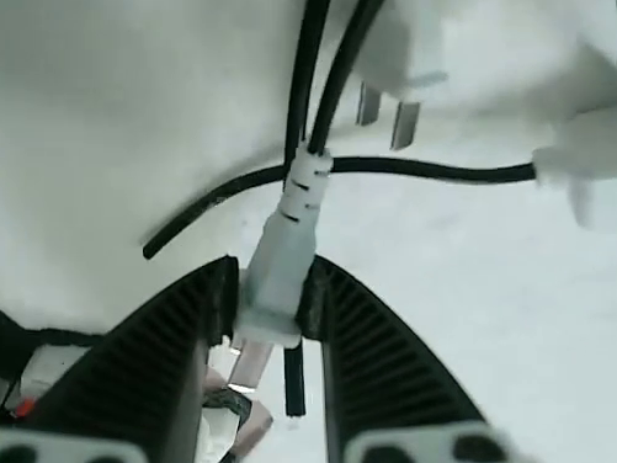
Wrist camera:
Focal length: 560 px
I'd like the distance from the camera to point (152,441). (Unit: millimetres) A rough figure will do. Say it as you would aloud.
Eighty-two millimetres.
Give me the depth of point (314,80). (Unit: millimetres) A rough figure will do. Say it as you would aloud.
One hundred forty-three millimetres.
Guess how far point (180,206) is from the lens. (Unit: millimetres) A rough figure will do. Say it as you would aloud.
One hundred seventy-eight millimetres.
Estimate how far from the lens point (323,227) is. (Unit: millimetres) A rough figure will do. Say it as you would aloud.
One hundred seventy-nine millimetres.
